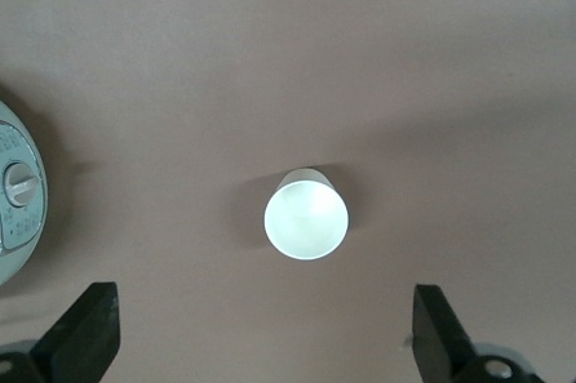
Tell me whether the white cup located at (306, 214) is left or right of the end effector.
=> Right
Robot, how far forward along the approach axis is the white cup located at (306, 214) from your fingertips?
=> About 28.1 cm
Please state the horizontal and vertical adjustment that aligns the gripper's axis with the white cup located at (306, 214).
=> Right 1.8 cm / down 4.5 cm
